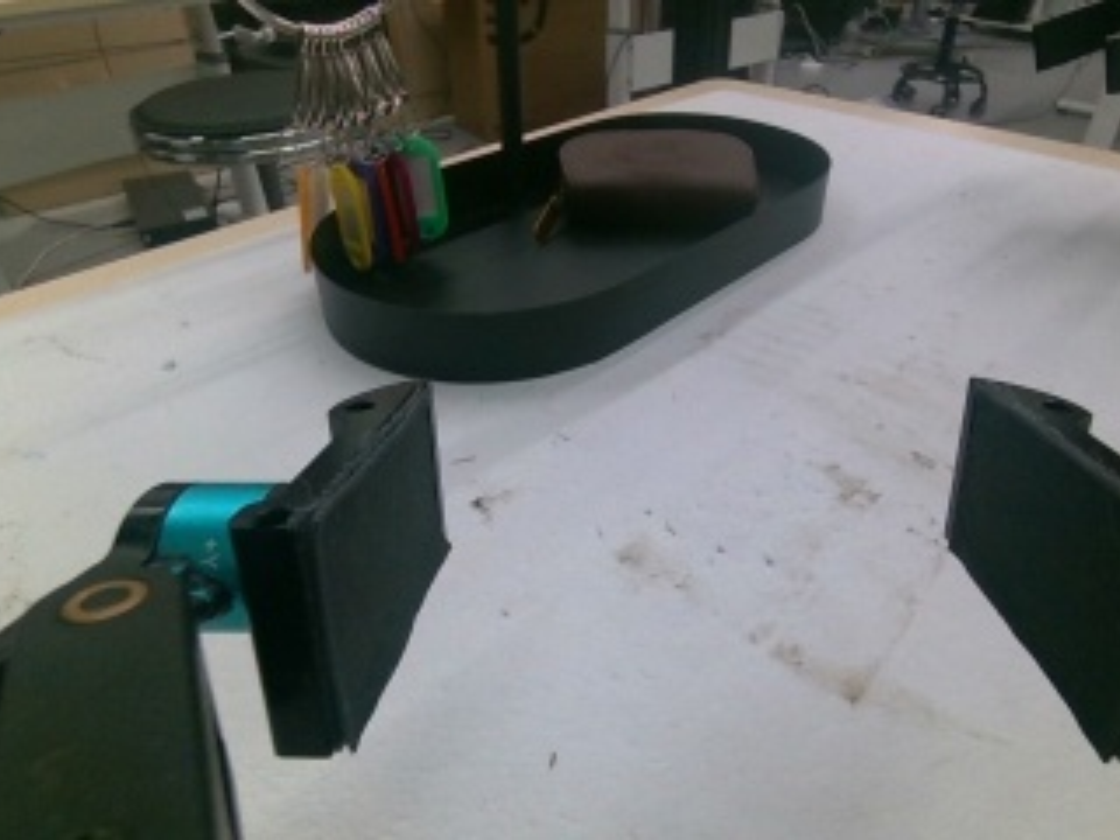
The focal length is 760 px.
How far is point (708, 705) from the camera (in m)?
0.177
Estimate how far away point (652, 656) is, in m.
0.189
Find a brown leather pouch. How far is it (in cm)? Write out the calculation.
Pixel: (652, 180)
Edges: (562, 186), (754, 173)
Span in pixels = √((754 - 562)² + (186 - 173)²) = 192 px
Actual span ≈ 10.1 cm
Depth = focal length × actual span / span in pixels = 760 × 10.1 / 192 = 40.0 cm
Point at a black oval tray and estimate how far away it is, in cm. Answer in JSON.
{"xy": [463, 320], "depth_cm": 26.9}
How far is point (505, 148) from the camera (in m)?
0.401
